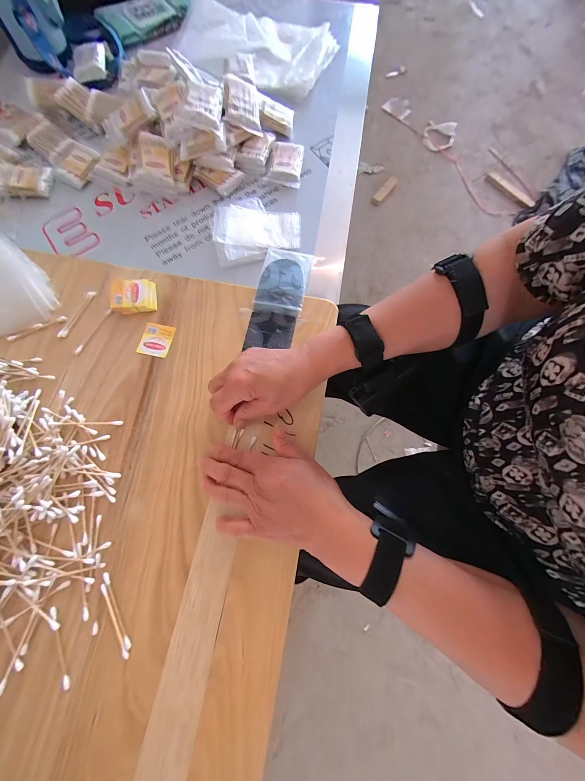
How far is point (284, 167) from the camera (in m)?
0.477
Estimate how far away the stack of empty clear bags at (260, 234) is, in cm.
45.1
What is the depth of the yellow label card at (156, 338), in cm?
35.4
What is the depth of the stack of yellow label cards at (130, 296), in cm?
36.1
